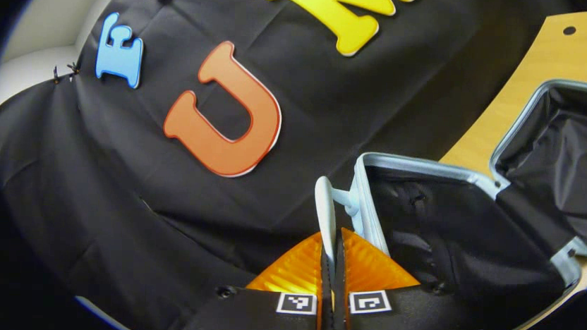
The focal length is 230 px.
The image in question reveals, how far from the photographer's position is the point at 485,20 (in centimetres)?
26.8

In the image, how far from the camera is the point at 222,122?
0.479 m

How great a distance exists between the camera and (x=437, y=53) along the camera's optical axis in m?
0.332

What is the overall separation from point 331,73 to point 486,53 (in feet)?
1.231

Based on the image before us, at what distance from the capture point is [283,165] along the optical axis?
1.584 feet

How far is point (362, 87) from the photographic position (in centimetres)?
39.2

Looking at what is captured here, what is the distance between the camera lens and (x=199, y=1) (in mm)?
388

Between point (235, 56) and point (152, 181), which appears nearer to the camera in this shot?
point (235, 56)

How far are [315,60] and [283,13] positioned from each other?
14.2cm

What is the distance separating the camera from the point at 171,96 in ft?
1.611

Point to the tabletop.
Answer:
(540, 68)

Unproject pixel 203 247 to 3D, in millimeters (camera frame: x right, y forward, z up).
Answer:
(-259, 563, -267)

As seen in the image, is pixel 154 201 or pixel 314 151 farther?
pixel 154 201

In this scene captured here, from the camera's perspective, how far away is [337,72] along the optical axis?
1.282 feet

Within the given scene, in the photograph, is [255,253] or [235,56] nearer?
[235,56]

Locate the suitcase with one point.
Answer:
(581, 160)

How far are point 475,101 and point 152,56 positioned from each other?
0.839 m

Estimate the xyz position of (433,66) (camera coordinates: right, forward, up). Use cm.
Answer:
(27.4, 34.5, 21.9)

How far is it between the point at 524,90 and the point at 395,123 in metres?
0.351
